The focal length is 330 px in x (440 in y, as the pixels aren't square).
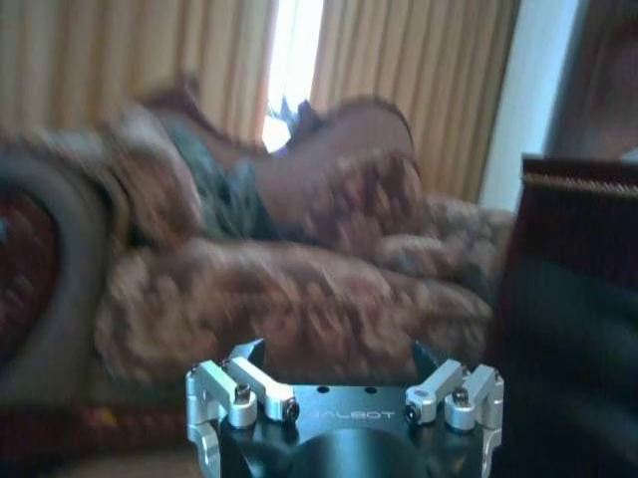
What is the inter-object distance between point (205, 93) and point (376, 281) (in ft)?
5.335

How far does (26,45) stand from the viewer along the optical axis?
175.3 centimetres

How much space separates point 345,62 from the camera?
2.457m

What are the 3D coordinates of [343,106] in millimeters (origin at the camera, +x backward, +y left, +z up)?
(-1933, -118, 610)

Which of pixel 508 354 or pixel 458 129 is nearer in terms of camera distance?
pixel 508 354

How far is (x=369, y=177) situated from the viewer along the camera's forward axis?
1.699 m

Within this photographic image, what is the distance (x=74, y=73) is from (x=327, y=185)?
156.2 cm

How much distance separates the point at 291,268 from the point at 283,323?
139 mm

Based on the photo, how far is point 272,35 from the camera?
7.145 feet

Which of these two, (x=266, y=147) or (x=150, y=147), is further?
(x=266, y=147)

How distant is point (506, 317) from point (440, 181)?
8.146 ft

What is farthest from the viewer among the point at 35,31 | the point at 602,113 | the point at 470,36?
the point at 470,36

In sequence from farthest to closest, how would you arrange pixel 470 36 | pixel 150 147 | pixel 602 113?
pixel 470 36 > pixel 602 113 > pixel 150 147

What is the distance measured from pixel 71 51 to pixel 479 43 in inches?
122.60

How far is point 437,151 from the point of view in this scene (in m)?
2.994

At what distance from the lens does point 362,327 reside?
0.966 m

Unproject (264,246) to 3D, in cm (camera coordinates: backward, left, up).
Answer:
(-127.4, 23.1, -1.2)

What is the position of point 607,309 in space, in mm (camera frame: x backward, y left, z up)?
(-586, -517, -92)

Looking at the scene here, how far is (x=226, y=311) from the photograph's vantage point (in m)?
0.808

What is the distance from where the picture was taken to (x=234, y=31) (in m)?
2.096

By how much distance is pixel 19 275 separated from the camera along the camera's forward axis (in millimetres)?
674

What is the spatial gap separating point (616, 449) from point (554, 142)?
7.013ft

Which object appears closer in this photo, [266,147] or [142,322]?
[142,322]
